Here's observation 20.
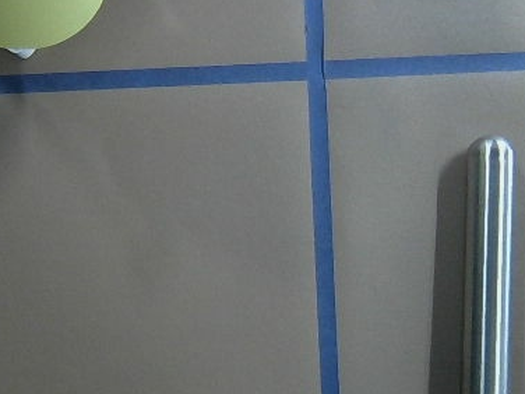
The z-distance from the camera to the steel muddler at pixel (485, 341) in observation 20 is 33.7 cm.
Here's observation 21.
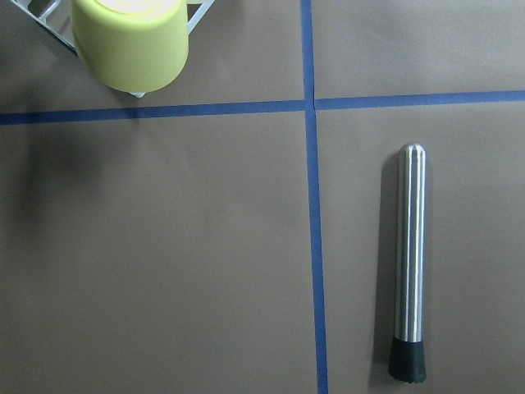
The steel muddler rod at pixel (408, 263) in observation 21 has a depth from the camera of 33.6 cm.
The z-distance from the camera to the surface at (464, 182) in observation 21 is 35.2 cm.
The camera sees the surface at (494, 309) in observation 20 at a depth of 33.7 cm.
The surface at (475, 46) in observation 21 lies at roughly 34.7 cm from the camera.
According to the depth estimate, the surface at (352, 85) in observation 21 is 34.7 cm from the camera.
